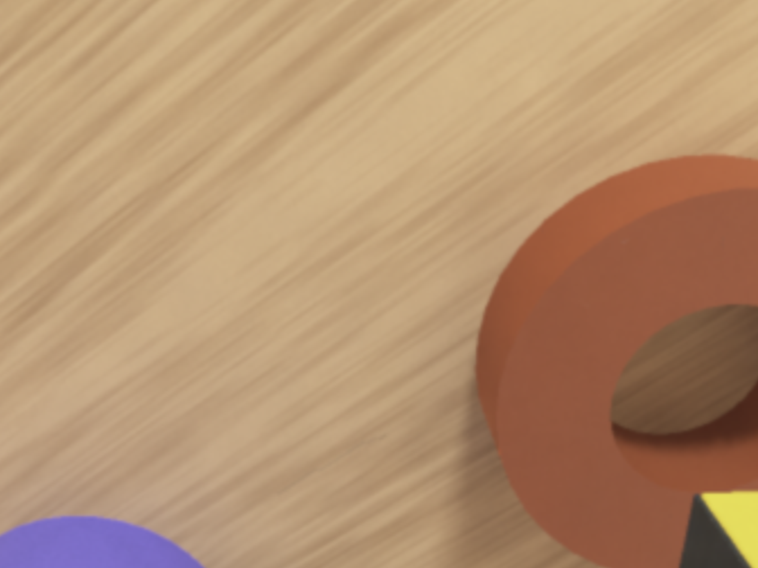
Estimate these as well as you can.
Input: what's the in-plane offset to the roll of tape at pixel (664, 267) from the tool tip's line
Answer in centimetres. A rough figure will do. Answer in a sentence.
Output: You point straight at the roll of tape after moving 5 cm right and 1 cm up.
Input: Determine the lateral and vertical displacement of the end effector required to align it with the spot at pixel (621, 231) in the gripper's frame. Answer in centimetres. A rough figure will do. Answer in a sentence.
Output: To aim the arm at the spot at pixel (621, 231), jog it 5 cm right and 1 cm up.
Input: Determine the axial distance between the fingertips and the roll of tape. Answer in centimetres. A rough figure will do. Answer in a sentence.
Output: Depth-wise, along the approach, the roll of tape lies in front of the fingers by 6 cm.
